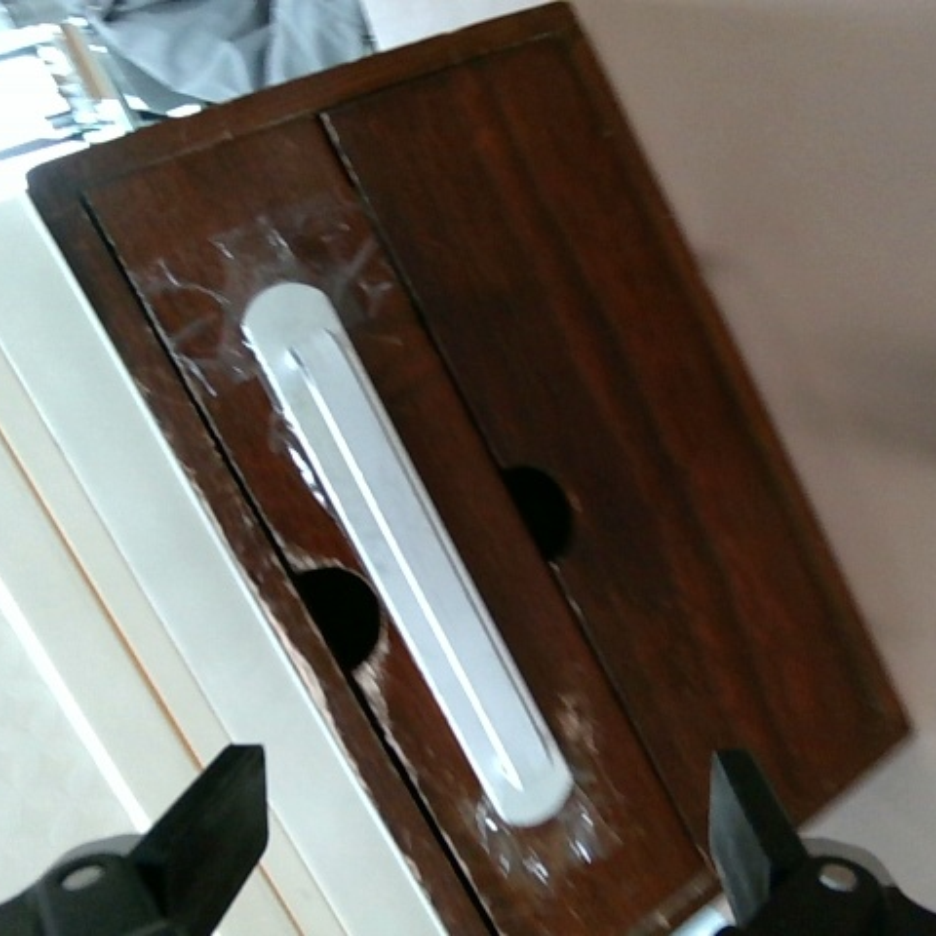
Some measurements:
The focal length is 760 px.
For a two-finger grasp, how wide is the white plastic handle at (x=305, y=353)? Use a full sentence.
From the image, the width of the white plastic handle at (x=305, y=353) is estimated at 2.9cm.

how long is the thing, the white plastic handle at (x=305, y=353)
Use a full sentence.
Along its longest axis, the white plastic handle at (x=305, y=353) measures 21.8cm.

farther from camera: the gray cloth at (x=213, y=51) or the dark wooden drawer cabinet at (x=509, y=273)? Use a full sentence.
Of the gray cloth at (x=213, y=51) and the dark wooden drawer cabinet at (x=509, y=273), the one farther from the camera is the gray cloth.

